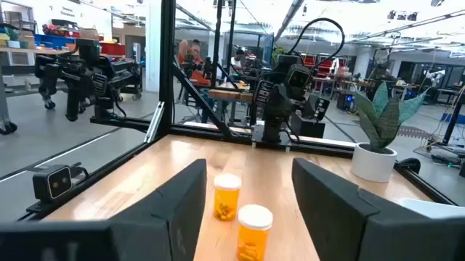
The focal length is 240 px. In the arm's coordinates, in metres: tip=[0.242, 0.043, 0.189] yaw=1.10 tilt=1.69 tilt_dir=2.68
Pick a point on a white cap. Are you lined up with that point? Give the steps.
White cap: pixel (256, 216)
Spot straight below the gripper: below the picture
Gap right in the picture ≈ 0.034 m
Gap up in the picture ≈ 0.167 m
Picture right, in the arm's axes = (cos(yaw), sin(yaw)) = (cos(1.10), sin(1.10)) = (0.454, 0.891)
Picture up, in the arm's axes = (-sin(yaw), cos(yaw)) = (-0.891, 0.454)
Move = gap right × picture right + gap up × picture up = 0.034 × (0.454, 0.891) + 0.167 × (-0.891, 0.454) = (-0.133, 0.106) m
Goal = tip + move = (0.242, 0.043) + (-0.133, 0.106) = (0.109, 0.149) m
Distance to move = √((-0.133)² + 0.106²) = 0.170 m
Lined up (within 0.02 m)? 0.170 ≥ 0.02, so no
